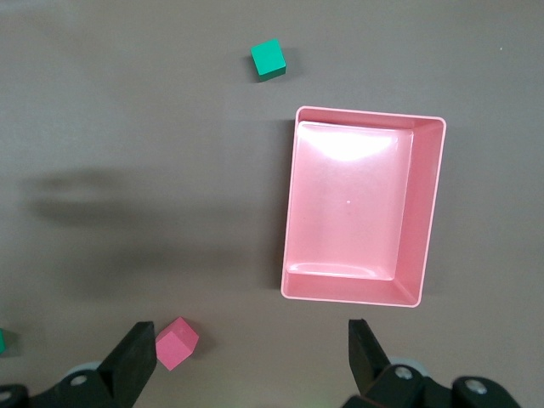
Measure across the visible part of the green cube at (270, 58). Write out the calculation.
Physical size ≈ 4.8 cm
Opposite edges: (255, 64), (282, 55)
Size in the image = √((282 - 255)² + (64 - 55)²) = 28 px
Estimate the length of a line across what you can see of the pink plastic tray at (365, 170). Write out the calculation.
Physical size ≈ 25.5 cm
Opposite edges: (289, 201), (432, 213)
Size in the image = √((432 - 289)² + (213 - 201)²) = 144 px
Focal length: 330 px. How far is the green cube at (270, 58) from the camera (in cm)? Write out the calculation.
Depth = focal length × physical size / size in the image = 330 × 4.8 / 28 = 56.6 cm
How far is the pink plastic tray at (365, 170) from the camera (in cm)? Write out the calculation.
Depth = focal length × physical size / size in the image = 330 × 25.5 / 144 = 58.4 cm
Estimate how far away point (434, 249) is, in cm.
65.5
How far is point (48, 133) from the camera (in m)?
0.635
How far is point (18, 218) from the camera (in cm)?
66.0
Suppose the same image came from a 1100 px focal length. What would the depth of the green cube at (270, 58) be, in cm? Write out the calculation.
Depth = focal length × physical size / size in the image = 1100 × 4.8 / 28 = 188.6 cm
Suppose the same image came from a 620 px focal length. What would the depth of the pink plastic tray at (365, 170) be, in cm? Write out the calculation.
Depth = focal length × physical size / size in the image = 620 × 25.5 / 144 = 109.8 cm
